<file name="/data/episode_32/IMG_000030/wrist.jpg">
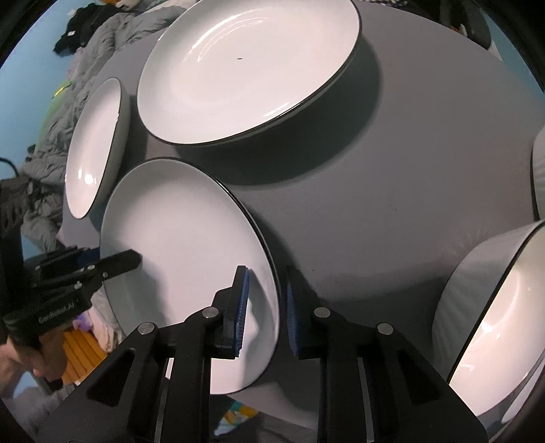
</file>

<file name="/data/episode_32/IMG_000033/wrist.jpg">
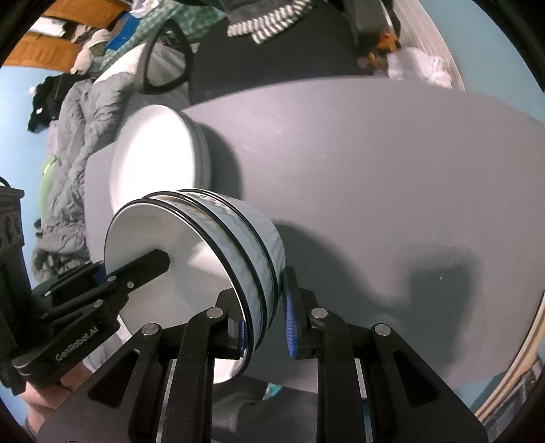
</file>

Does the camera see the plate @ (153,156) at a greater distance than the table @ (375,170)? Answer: Yep
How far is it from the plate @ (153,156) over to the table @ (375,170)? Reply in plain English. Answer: That's roughly 26.4 centimeters.
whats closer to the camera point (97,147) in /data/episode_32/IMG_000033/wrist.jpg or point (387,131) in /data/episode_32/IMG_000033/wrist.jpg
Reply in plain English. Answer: Pretty sure it's point (387,131) in /data/episode_32/IMG_000033/wrist.jpg.
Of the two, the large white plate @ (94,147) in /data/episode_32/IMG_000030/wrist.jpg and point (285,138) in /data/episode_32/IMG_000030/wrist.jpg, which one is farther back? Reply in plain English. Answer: The large white plate @ (94,147) in /data/episode_32/IMG_000030/wrist.jpg, I'd say.
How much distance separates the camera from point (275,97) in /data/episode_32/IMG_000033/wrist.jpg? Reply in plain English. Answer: Somewhere near 18.9 centimeters.
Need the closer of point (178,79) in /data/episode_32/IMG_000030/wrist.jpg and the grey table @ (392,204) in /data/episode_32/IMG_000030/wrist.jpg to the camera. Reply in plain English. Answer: The grey table @ (392,204) in /data/episode_32/IMG_000030/wrist.jpg is the nearer one.
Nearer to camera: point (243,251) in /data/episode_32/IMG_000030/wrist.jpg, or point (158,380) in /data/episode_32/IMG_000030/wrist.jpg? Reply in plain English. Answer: Point (158,380) in /data/episode_32/IMG_000030/wrist.jpg is closest.
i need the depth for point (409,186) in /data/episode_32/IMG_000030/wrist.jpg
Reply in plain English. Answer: I'd estimate 9.4 centimeters.
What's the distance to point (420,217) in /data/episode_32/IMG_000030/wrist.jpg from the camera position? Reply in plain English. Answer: The camera is 9.2 centimeters from point (420,217) in /data/episode_32/IMG_000030/wrist.jpg.
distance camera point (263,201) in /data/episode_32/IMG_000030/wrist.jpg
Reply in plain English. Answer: I'd estimate 12.4 centimeters.
